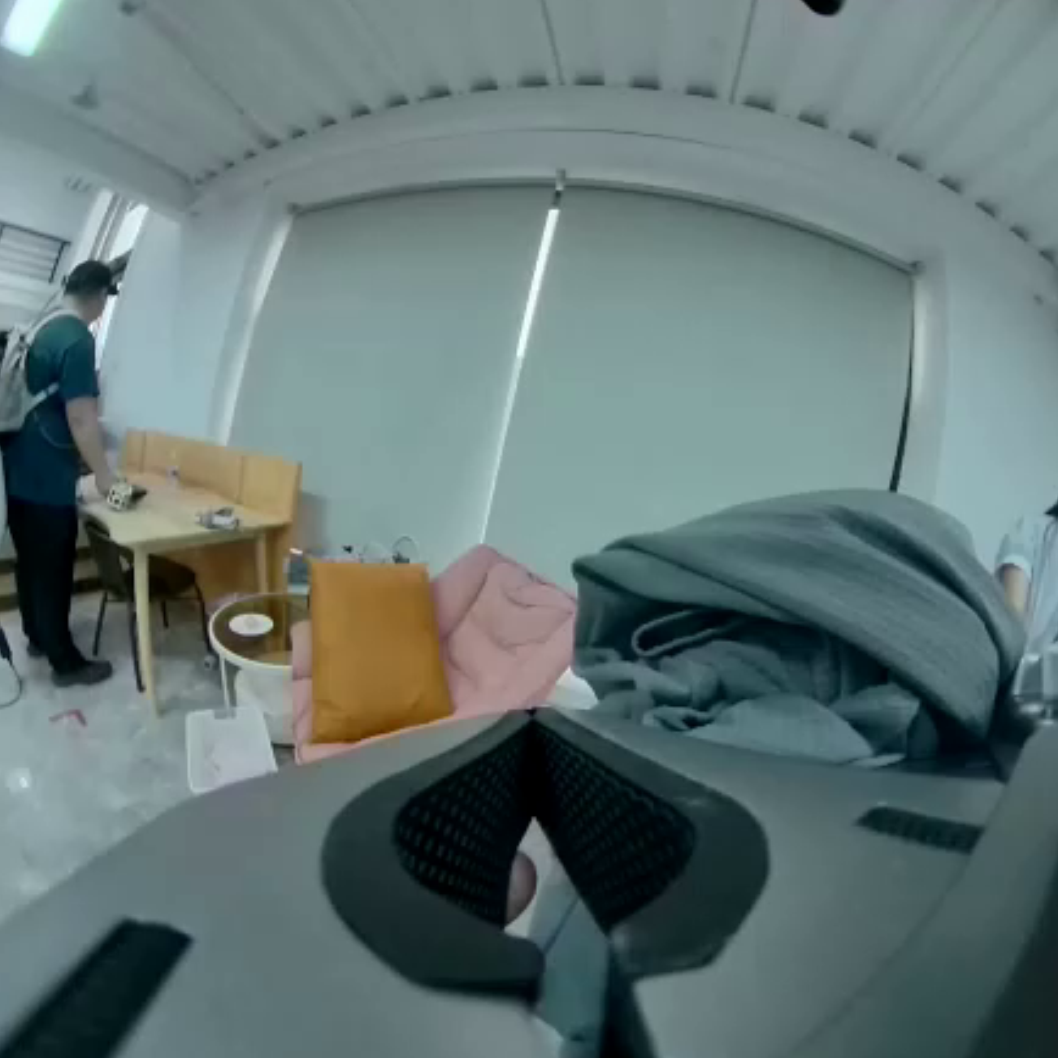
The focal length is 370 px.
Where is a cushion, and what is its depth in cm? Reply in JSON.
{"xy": [379, 676], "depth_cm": 89.9}
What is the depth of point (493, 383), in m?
1.56
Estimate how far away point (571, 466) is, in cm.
144.6
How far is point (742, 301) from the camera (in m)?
1.20
